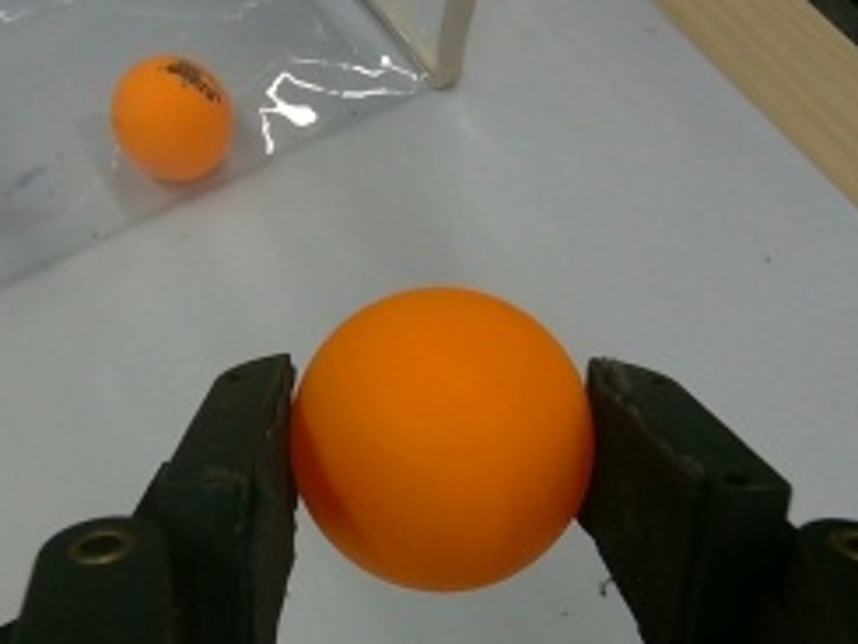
Q1. To blur out the orange ball located at 169,106 for privacy, which half of the image can stay sharp, right or left? Format: JSON
A1. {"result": "right"}

Q2. If every pixel's x were replaced by width minus x, which side would the orange ball located at 169,106 land on, left or right? Format: JSON
A2. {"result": "right"}

